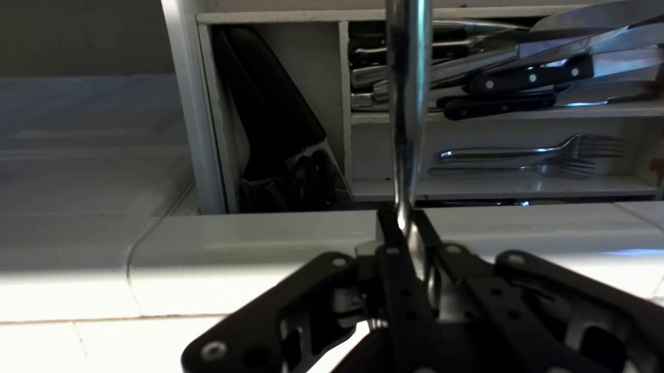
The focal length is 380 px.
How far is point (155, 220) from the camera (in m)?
0.248
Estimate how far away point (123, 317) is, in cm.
22.6
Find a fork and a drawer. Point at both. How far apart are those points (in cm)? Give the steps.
Fork: at (586, 145), depth ≈ 37.4 cm
Drawer: at (307, 38), depth ≈ 31.1 cm
Offset in the image plane ≈ 28.2 cm
Depth offset = 37.4 − 31.1 = 6.3 cm
Distance = √(offset in the image plane² + depth offset²) = √(28.2² + 6.3²) = 28.9 cm
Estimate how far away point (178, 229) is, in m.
0.237
